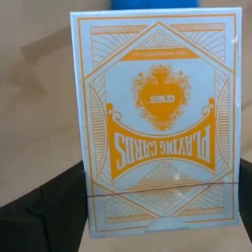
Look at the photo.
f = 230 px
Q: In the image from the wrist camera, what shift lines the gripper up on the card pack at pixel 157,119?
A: You'd go 0.4 centimeters left and 2.8 centimeters up.
